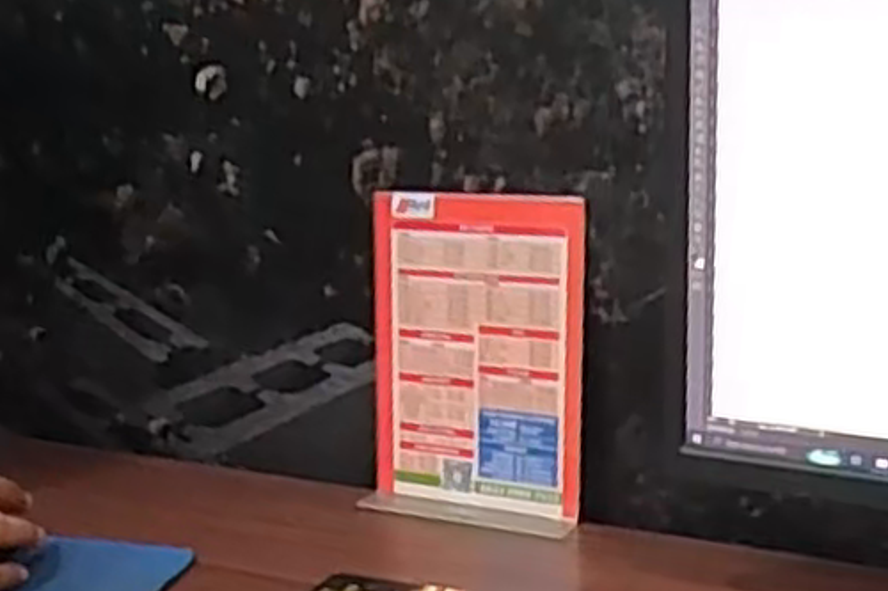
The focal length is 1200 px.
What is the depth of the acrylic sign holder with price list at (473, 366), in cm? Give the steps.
Opposite edges: (482, 193), (471, 526)
Physical size ≈ 22.0 cm
Apparent size = √((482 − 471)² + (526 − 193)²) = 333 px
Depth = focal length × physical size ÷ apparent size = 1200 × 22.0 ÷ 333 = 79.3 cm
